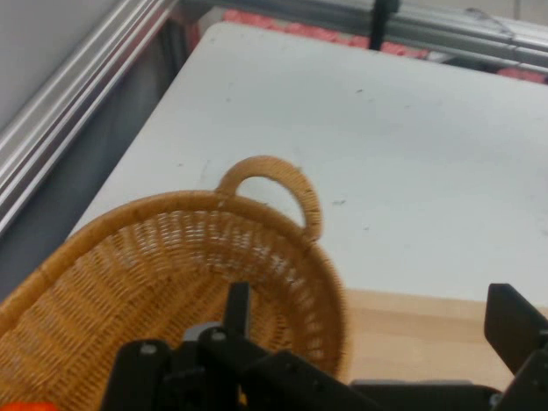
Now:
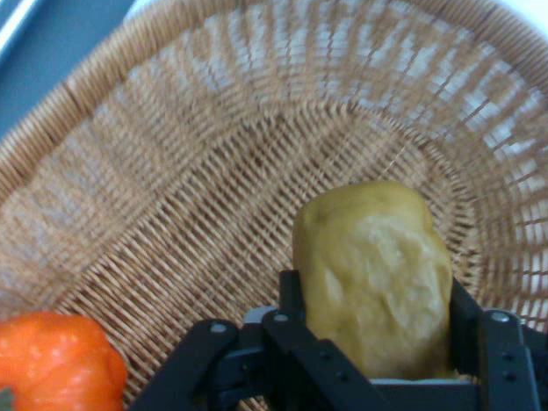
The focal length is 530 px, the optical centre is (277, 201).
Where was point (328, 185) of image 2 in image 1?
[199, 314]
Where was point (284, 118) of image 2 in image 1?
[171, 279]
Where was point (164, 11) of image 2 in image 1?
[96, 227]
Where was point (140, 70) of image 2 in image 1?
[82, 259]
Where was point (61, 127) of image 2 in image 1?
[36, 293]
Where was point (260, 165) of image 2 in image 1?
[157, 308]
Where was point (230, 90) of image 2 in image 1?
[137, 266]
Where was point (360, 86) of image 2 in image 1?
[215, 257]
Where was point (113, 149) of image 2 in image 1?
[64, 306]
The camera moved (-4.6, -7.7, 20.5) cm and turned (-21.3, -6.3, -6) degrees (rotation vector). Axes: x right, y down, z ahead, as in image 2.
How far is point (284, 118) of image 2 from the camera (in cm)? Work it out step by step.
Same point in image 1: (171, 279)
Lens distortion: small
Corrected for the turn = (171, 279) rotated by (21.3, 6.3, 6) degrees = (233, 71)
Disparity in x = 233 - 284 = -51 px
Pixels from centre = 233 - 277 = -44 px
Depth = (focal length · move right - pixels from centre · move ahead) / disparity = (530 · (-4.6) - (-44) · 20.5) / (-51) = (-2438 - (-902)) / (-51) = -1536 / (-51) = 30.1 cm
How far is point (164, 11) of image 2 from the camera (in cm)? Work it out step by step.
Same point in image 1: (96, 227)
Lens distortion: small
Corrected for the turn = (96, 227) rotated by (21.3, 6.3, 6) degrees = (160, 9)
Disparity in x = 160 - 164 = -4 px, too small to triangulate
Depth by eye ≈ 25.2 cm
